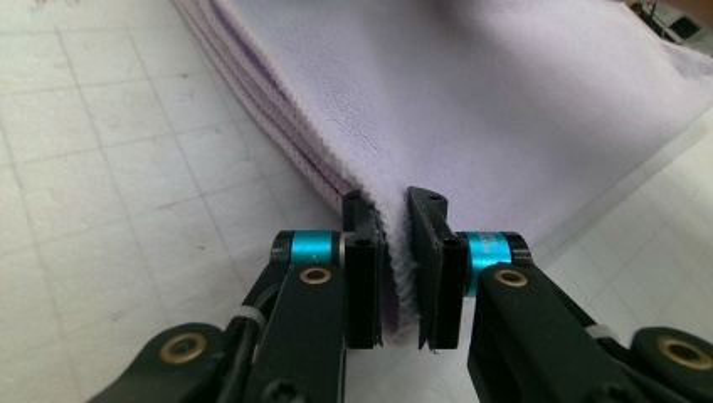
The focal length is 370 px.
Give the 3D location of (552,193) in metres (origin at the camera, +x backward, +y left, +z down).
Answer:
(-0.166, -0.089, -0.003)

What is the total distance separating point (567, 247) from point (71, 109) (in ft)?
0.627

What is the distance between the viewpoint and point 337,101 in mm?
118

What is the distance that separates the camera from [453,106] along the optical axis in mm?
165

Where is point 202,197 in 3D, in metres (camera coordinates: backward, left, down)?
(-0.109, 0.046, -0.001)

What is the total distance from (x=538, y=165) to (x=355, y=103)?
99mm

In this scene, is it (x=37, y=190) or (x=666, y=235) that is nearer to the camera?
(x=37, y=190)

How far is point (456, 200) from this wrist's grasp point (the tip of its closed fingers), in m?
0.034

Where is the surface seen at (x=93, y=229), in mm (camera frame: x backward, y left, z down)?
(-93, 68, 7)

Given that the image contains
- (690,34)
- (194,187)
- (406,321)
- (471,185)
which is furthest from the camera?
(690,34)

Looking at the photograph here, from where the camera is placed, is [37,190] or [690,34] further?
[690,34]

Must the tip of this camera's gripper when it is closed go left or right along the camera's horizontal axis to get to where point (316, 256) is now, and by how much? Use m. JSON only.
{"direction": "left", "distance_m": 0.018}

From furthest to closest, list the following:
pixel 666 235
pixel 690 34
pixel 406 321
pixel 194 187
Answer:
pixel 690 34 → pixel 666 235 → pixel 194 187 → pixel 406 321

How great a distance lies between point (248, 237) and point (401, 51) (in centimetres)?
11.2

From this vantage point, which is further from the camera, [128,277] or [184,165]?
[184,165]

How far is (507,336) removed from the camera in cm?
6.0

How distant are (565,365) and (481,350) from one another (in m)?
0.023

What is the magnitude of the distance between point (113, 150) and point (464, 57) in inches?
6.21

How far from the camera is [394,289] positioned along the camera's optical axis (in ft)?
0.288

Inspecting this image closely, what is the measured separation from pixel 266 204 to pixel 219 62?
2.02 inches

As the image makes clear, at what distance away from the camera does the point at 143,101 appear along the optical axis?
0.383 feet

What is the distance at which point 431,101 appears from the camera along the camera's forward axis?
0.160 meters

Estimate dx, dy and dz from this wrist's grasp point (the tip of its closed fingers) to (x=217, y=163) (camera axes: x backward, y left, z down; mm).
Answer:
(-2, 54, -19)

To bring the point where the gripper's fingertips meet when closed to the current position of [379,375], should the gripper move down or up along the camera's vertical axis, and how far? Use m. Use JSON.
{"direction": "down", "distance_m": 0.042}

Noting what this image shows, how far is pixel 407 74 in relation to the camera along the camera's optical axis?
16.1 centimetres

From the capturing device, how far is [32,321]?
0.080 metres

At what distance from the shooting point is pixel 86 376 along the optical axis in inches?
3.09
